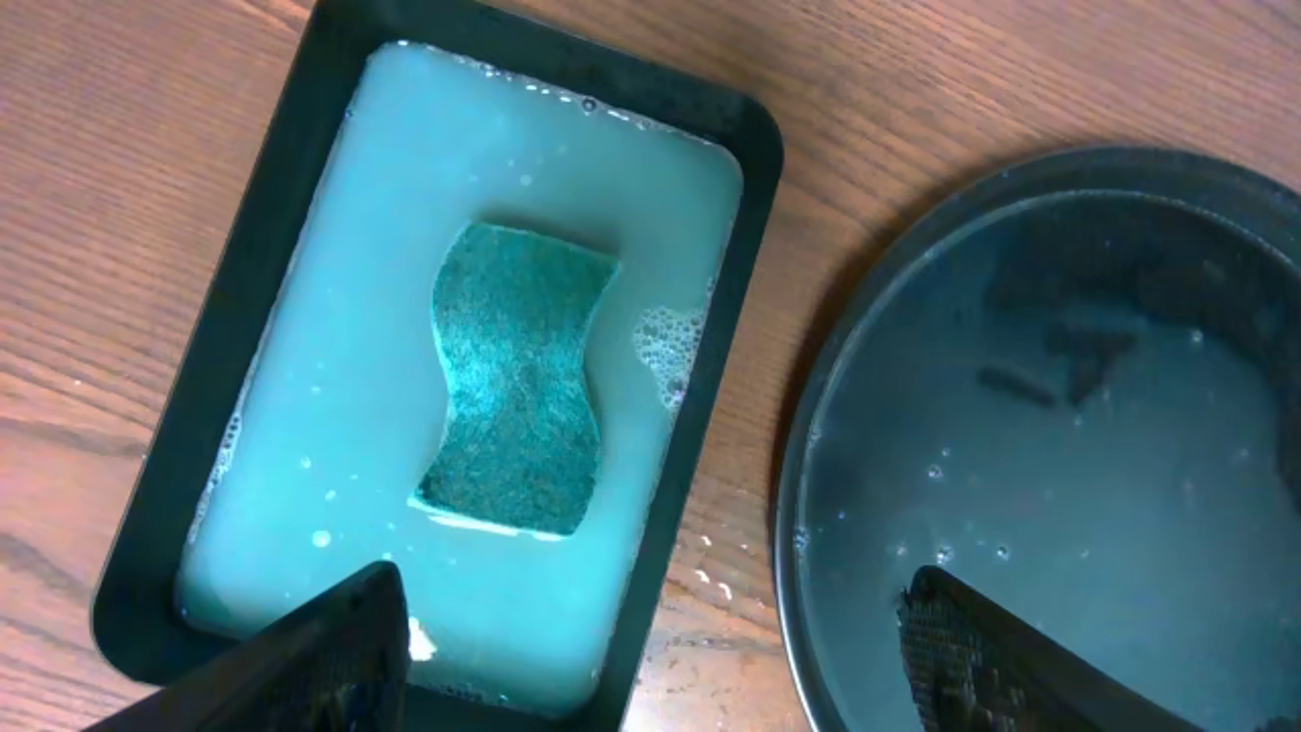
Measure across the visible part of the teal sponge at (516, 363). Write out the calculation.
Real size ~ 11.1 cm
Endpoints: (503, 523), (527, 233)
Apparent size = sqrt((527 - 503)**2 + (523 - 233)**2) = 291 px
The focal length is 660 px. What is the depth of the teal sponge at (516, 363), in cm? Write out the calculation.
Depth = focal length * real size / apparent size = 660 * 11.1 / 291 = 25.2 cm
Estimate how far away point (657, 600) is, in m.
0.265
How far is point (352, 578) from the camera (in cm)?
8.4
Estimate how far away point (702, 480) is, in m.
0.293
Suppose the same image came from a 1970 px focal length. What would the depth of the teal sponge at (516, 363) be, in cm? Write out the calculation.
Depth = focal length * real size / apparent size = 1970 * 11.1 / 291 = 75.1 cm
